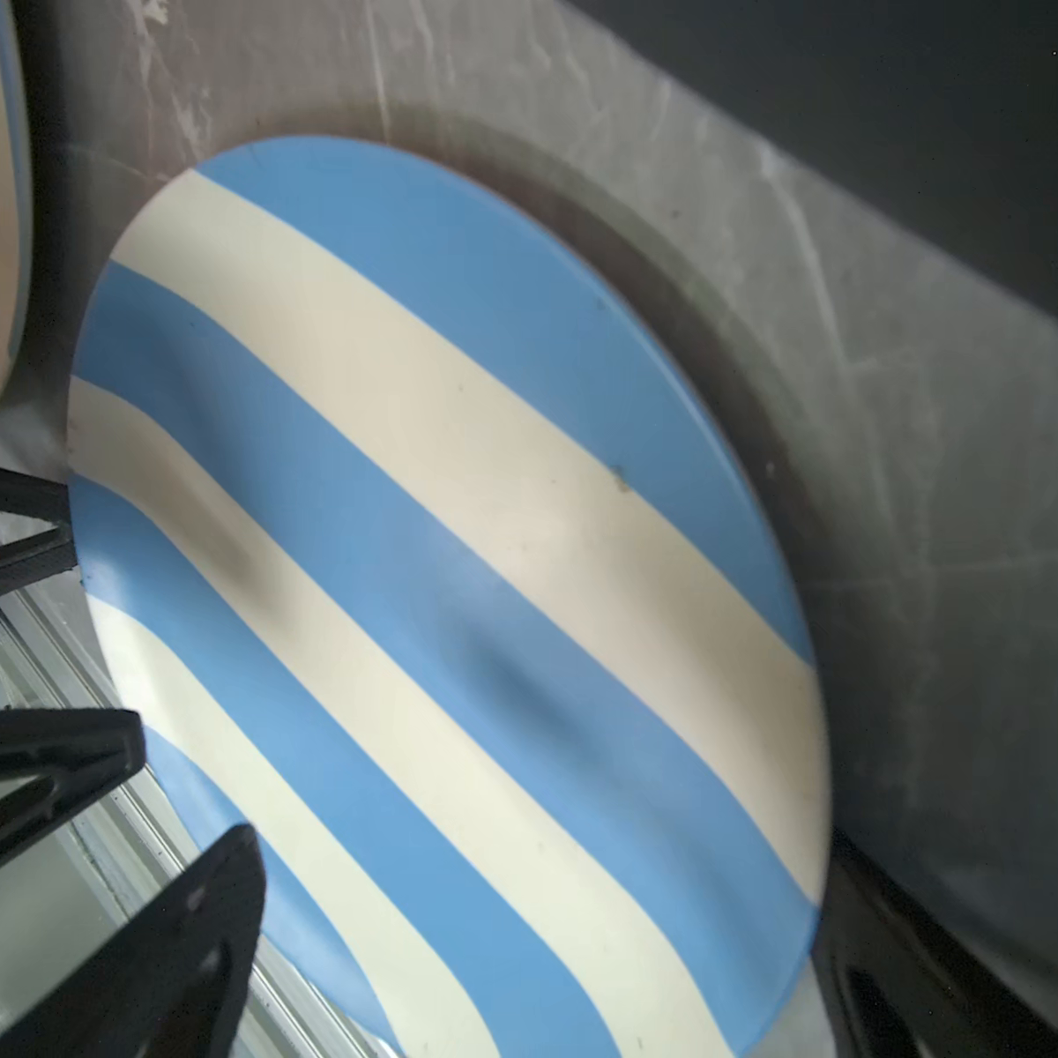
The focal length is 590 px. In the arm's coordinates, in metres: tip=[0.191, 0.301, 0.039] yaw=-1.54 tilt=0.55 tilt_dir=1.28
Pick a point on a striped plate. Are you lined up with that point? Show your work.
Striped plate: at (446, 614)
Going straight down, the gripper lands at: (575, 775)
Offset right in the picture ≈ -0.028 m
Offset up in the picture ≈ 0.024 m
Picture right, in the arm's axes = (cos(yaw), sin(yaw)) = (cos(-1.54), sin(-1.54)) = (0.031, -1.000)
Picture up, in the arm's axes = (-sin(yaw), cos(yaw)) = (1.000, 0.031)
Move = offset right × picture right + offset up × picture up = -0.028 × (0.031, -1.000) + 0.024 × (1.000, 0.031) = (0.023, 0.029) m
Target = tip + move = (0.191, 0.301) + (0.023, 0.029) = (0.214, 0.330) m
Length of the move = √(0.023² + 0.029²) = 0.037 m
Lined up (within 0.02 m)? 0.037 ≥ 0.02, so no
